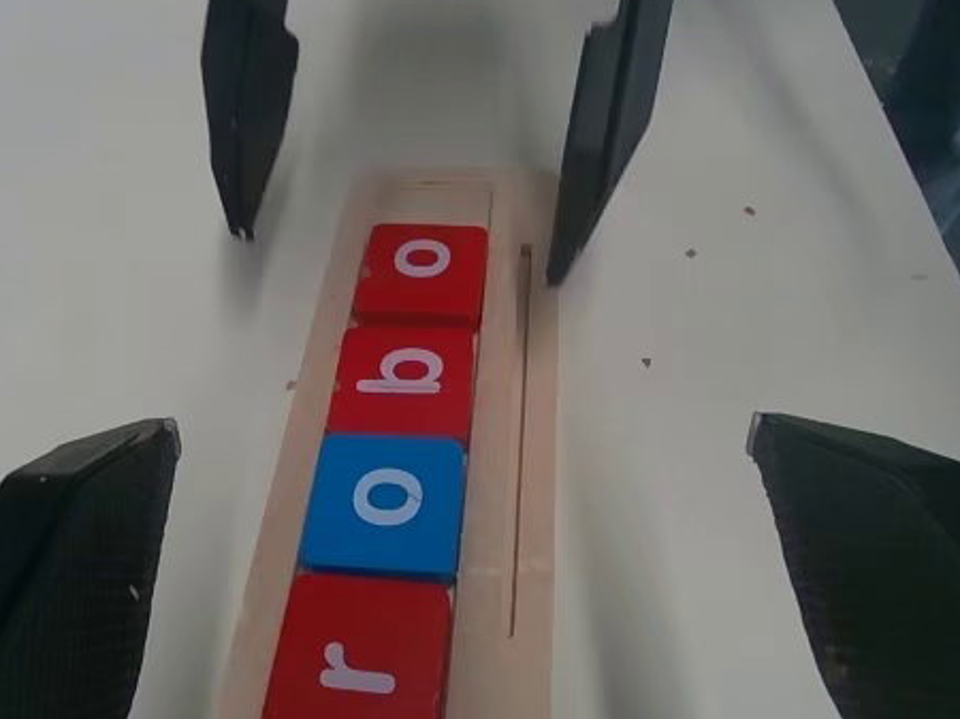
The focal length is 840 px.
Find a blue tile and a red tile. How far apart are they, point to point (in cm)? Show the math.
Blue tile: pixel (387, 502), depth ≈ 15.3 cm
Red tile: pixel (359, 673), depth ≈ 13.6 cm
Gap in the image plane ≈ 2.5 cm
Depth gap = 15.3 − 13.6 = 1.7 cm
Total distance = √(gap in the image plane² + depth gap²) = √(2.5² + 1.7²) = 3.0 cm
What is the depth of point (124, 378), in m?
0.202
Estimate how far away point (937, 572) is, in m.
0.071
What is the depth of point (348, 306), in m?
0.212
